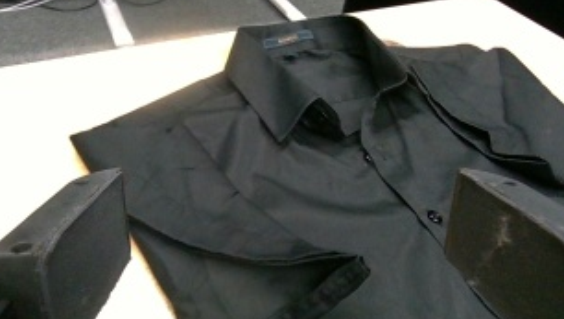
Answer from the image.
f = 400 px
**Question:** Can you tell if the spot at pixel (264, 107) is closer to the camera than the spot at pixel (277, 32)?
**Answer:** yes

**Question:** How far off is the spot at pixel (435, 69) from whoever took this picture?
**Answer:** 41.4 centimetres

**Question:** The spot at pixel (24, 21) or the spot at pixel (362, 166): which one is farther away from the camera?
**Answer:** the spot at pixel (24, 21)

**Question:** What is the true 3D distance from the spot at pixel (362, 166) to the spot at pixel (24, 21)?
**Answer:** 166.5 centimetres

